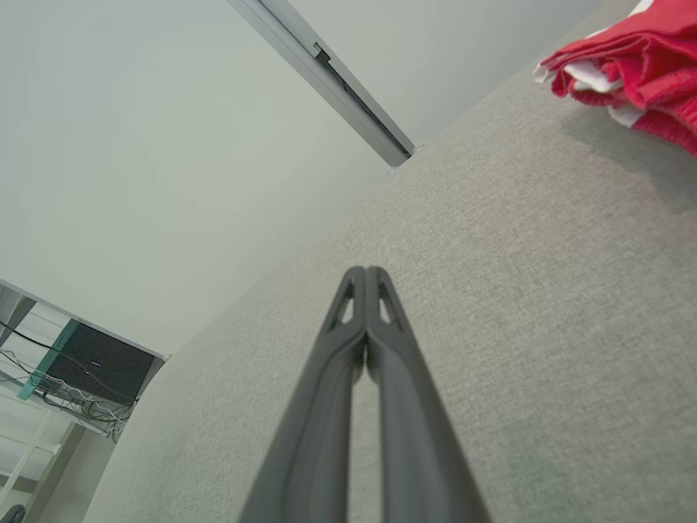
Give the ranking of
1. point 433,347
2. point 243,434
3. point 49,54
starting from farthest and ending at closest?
point 49,54 → point 243,434 → point 433,347

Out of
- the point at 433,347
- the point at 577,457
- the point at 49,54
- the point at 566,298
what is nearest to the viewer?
the point at 577,457

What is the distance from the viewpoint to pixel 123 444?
57.0 centimetres

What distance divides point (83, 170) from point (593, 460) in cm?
93.4

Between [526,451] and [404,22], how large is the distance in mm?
609

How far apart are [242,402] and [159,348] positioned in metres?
0.982

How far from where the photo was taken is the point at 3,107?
0.668m

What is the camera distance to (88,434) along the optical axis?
2560mm

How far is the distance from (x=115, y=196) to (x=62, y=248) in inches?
9.99

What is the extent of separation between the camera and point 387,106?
634mm

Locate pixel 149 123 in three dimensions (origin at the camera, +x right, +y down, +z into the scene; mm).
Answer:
(-375, -260, 677)

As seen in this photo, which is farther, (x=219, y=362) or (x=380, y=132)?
(x=380, y=132)

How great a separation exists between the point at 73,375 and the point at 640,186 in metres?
2.433

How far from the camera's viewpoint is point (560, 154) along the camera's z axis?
221mm

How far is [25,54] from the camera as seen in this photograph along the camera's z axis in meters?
0.606

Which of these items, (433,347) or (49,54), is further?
(49,54)

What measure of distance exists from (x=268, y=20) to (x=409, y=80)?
247mm

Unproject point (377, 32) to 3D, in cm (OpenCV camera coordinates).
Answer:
(4.7, -36.9, 55.7)

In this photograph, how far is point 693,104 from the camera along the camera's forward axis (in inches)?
4.37

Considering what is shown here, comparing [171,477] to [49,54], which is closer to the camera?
[171,477]

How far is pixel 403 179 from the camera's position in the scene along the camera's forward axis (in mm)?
376

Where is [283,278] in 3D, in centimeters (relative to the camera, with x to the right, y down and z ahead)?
(-8.2, 2.1, 45.4)

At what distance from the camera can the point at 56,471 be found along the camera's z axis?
2.504 metres
